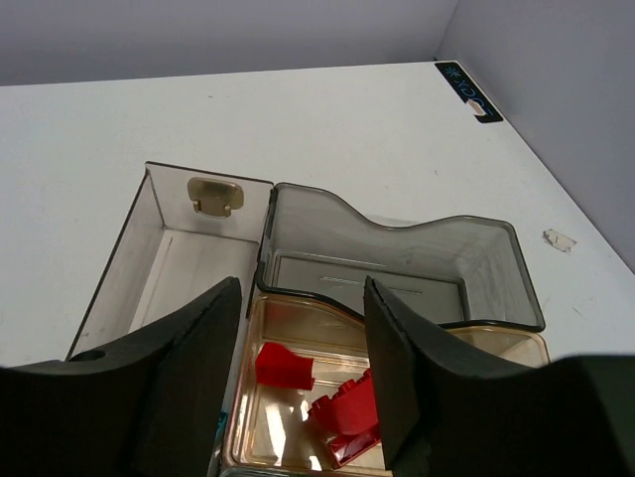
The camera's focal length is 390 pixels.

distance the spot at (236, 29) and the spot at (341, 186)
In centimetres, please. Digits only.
21.9
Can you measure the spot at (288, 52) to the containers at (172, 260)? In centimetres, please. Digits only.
30.2
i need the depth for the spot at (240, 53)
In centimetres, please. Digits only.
43.2
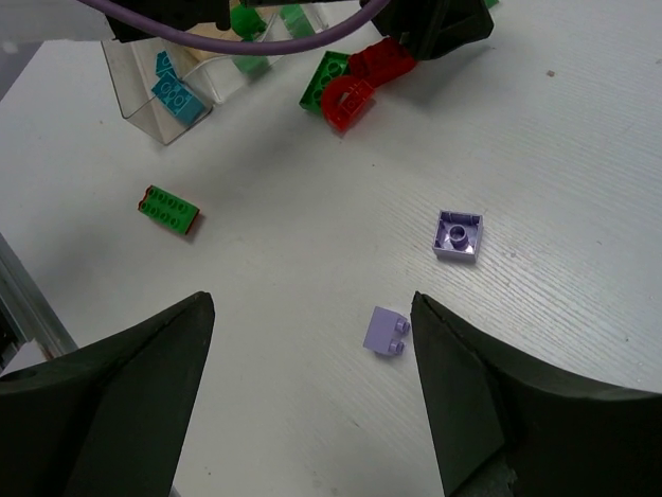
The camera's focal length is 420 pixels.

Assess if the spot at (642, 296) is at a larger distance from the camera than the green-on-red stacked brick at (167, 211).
No
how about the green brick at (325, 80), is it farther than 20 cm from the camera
Yes
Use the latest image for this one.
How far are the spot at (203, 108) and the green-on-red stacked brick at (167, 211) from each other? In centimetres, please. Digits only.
13.4
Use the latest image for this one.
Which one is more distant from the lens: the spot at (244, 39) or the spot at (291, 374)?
spot at (244, 39)
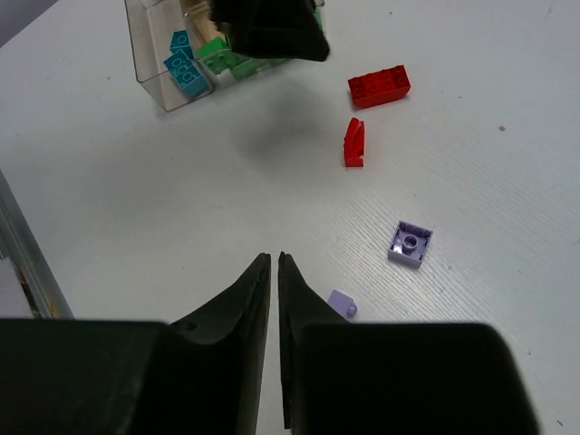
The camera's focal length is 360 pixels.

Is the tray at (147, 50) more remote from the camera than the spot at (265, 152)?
Yes
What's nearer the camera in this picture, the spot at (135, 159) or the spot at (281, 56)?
spot at (281, 56)
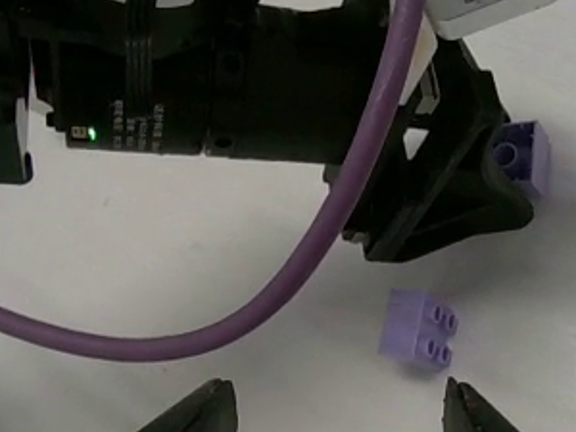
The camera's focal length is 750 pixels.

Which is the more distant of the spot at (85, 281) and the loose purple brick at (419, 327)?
spot at (85, 281)
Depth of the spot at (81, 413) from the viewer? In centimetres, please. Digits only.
49.0
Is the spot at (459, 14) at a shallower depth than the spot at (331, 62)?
Yes
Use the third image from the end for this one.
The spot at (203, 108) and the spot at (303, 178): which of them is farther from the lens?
spot at (203, 108)
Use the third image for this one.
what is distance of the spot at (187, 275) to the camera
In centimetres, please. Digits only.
38.8
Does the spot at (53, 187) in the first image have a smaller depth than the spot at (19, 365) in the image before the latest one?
No
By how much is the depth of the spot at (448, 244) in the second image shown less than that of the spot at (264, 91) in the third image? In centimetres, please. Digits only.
13.3
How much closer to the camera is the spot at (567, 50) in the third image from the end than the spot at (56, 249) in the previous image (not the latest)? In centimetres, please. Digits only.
9.8
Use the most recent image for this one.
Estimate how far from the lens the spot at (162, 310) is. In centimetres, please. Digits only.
48.1
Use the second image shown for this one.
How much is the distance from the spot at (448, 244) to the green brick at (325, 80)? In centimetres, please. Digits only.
21.6
